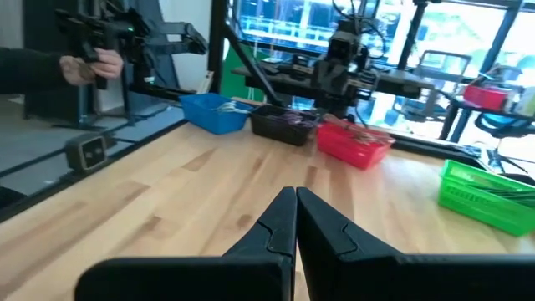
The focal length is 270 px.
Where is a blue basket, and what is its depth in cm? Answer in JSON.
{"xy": [220, 122], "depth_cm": 61.6}
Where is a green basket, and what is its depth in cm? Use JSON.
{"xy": [495, 210], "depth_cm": 43.6}
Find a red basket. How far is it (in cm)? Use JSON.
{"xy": [486, 97], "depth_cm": 200.5}
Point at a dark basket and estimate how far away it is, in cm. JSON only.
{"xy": [276, 130], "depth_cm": 63.9}
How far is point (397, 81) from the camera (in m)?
0.994
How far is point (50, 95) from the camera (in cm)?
234.3
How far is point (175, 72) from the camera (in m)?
3.092
